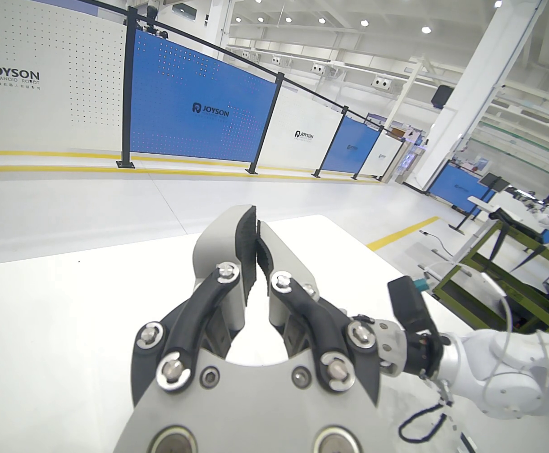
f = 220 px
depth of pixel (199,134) That's 2.129 m.
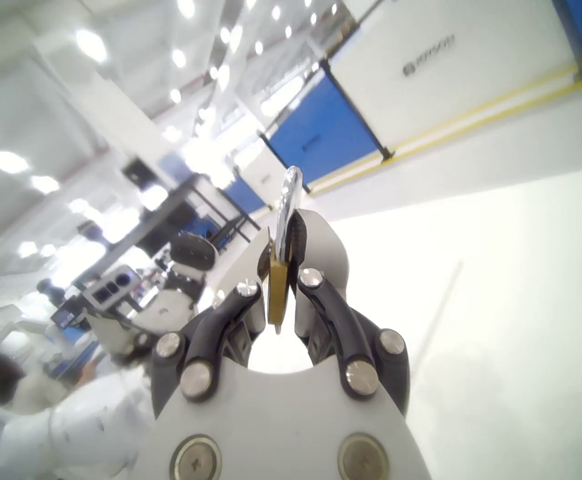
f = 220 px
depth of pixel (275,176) That's 3.747 m.
